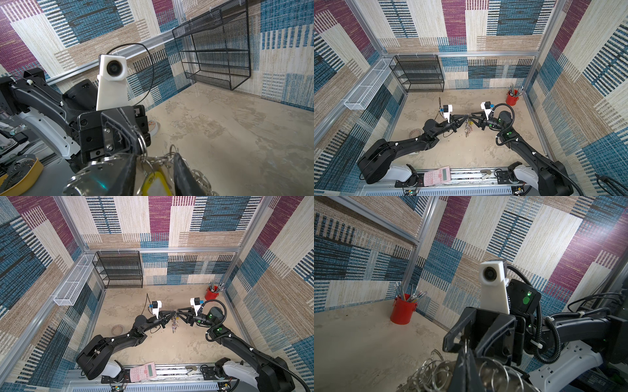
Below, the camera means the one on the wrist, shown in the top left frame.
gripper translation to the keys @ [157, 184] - 3 mm right, 17 mm down, 9 mm back.
